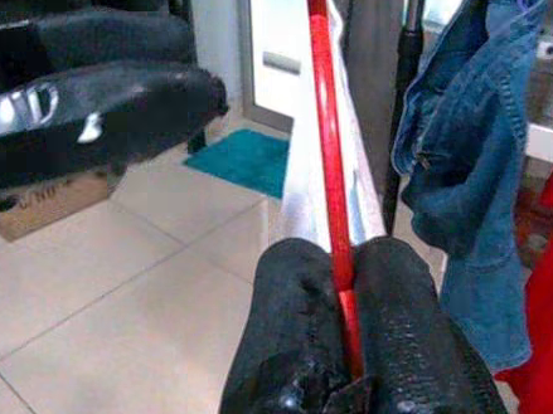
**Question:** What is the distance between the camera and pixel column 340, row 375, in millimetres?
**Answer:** 64 mm

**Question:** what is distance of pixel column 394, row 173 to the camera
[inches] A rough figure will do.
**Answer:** 27 in

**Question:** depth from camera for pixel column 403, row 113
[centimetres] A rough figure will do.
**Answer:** 61 cm

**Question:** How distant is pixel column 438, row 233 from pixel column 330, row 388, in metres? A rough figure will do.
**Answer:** 0.58 m

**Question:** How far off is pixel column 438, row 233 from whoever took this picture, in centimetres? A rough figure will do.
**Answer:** 61 cm

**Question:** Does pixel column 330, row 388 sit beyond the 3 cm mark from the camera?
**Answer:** yes

